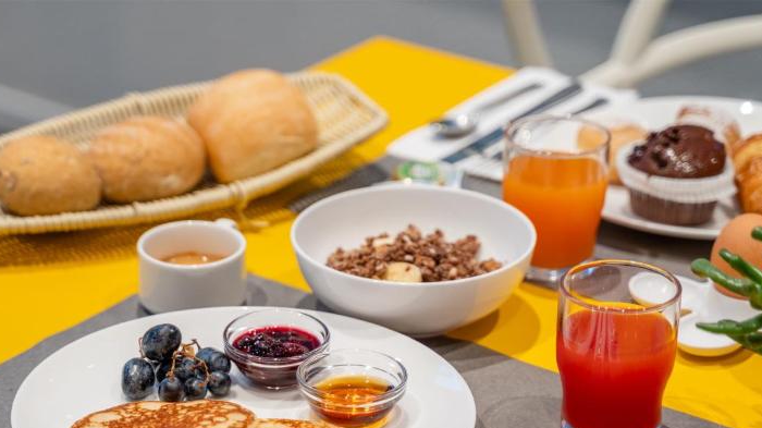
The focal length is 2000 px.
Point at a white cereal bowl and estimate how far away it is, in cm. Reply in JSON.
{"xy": [428, 218], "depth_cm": 138.4}
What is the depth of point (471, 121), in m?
1.57
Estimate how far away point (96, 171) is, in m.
1.42
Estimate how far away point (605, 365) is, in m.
1.14
